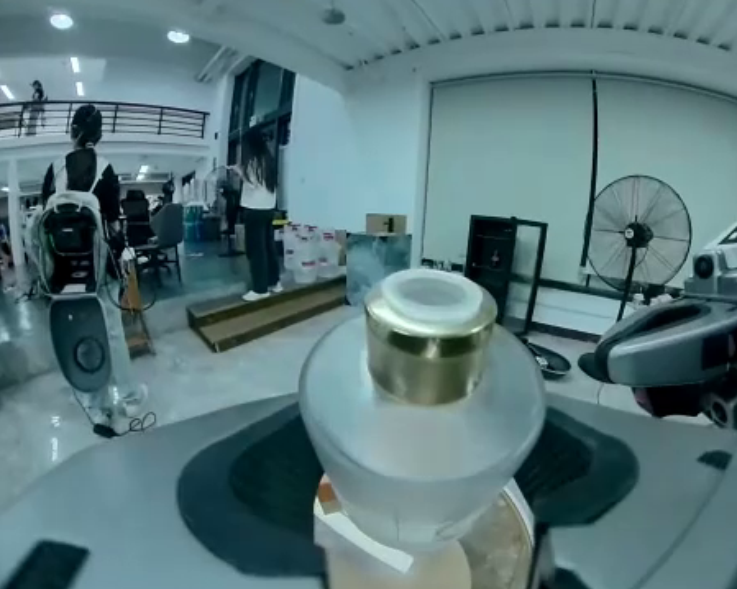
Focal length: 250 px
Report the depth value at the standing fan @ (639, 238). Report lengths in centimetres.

The camera is 100.1 centimetres from the standing fan @ (639, 238).

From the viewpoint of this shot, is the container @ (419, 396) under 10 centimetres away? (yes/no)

yes

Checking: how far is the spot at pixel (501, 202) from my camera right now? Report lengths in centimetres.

Estimated at 215.7 centimetres.

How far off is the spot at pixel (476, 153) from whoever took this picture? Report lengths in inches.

85.5 inches from the camera.

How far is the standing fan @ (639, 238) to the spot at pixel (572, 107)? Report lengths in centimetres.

About 146.8 centimetres, straight-line.

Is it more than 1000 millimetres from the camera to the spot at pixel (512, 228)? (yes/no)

yes

